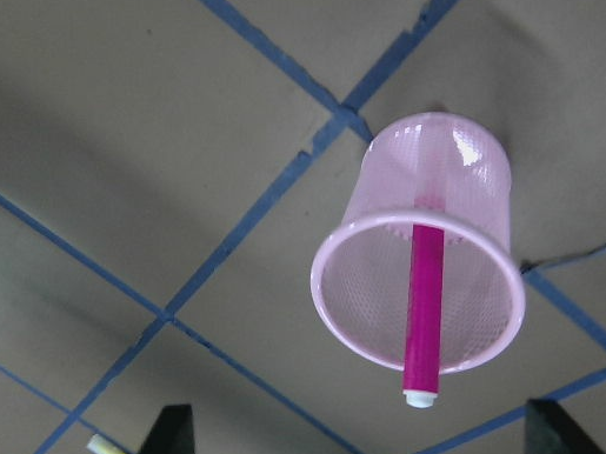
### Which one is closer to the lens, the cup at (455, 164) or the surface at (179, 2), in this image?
cup at (455, 164)

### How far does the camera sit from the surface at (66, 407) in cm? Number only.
57.9

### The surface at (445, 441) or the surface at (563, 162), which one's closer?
surface at (563, 162)

